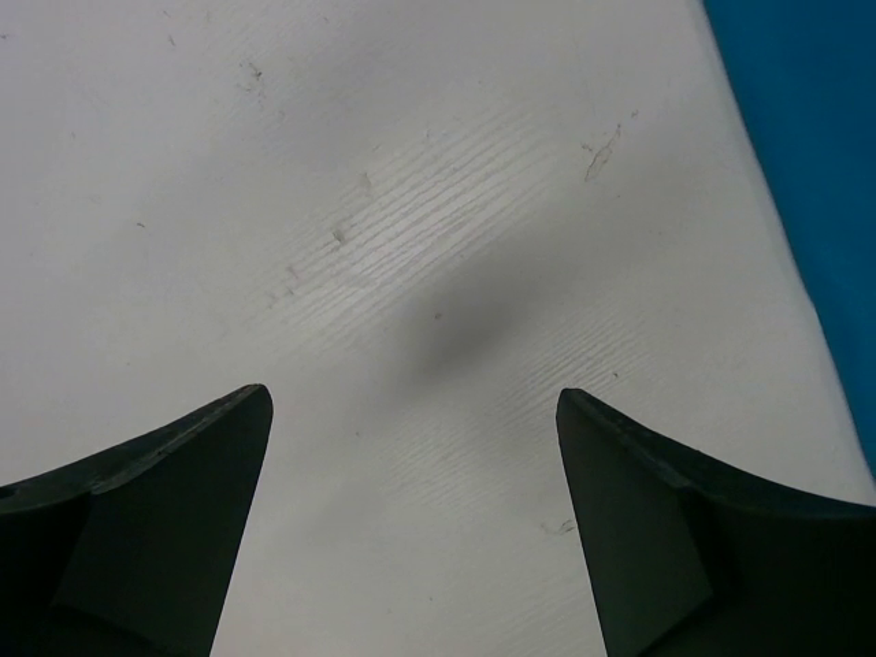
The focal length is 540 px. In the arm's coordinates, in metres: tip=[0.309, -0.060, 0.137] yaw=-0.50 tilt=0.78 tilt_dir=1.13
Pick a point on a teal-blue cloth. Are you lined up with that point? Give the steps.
Teal-blue cloth: at (798, 55)
Going straight down, the gripper lands at: (435, 346)
Error right in the image ≈ 0.160 m
Error up in the image ≈ 0.133 m
Image right, in the arm's axes = (cos(yaw), sin(yaw)) = (cos(-0.50), sin(-0.50)) = (0.878, -0.479)
Image up, in the arm's axes = (-sin(yaw), cos(yaw)) = (0.479, 0.878)
Move = error right × image right + error up × image up = 0.160 × (0.878, -0.479) + 0.133 × (0.479, 0.878) = (0.204, 0.040) m
New position = tip + move = (0.309, -0.060) + (0.204, 0.040) = (0.513, -0.020) m
Length of the move = √(0.204² + 0.040²) = 0.208 m
Lined up (within 0.02 m)? 0.208 ≥ 0.02, so no
